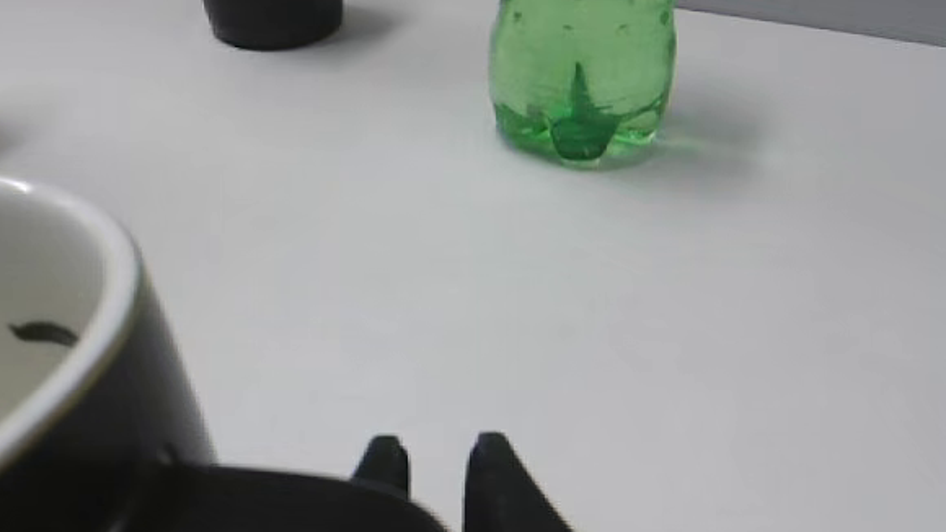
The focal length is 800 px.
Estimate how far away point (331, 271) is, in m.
0.21
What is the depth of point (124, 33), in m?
0.33
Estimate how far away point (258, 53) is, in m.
0.31
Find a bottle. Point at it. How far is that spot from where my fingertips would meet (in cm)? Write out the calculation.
Where the fingertips would meet: pixel (439, 502), depth ≈ 12.1 cm
Bottle: pixel (583, 44), depth ≈ 22.1 cm
Forward = object depth - fingertip depth = 22.1 - 12.1 = 10.0 cm
Right of the fingertips ≈ 3.9 cm
Down from the fingertips ≈ -10.5 cm
Total distance = sqrt(forward^2 + right^2 + down^2) = sqrt(10.0^2 + 3.9^2 + (-10.5)^2) = 15.0 cm
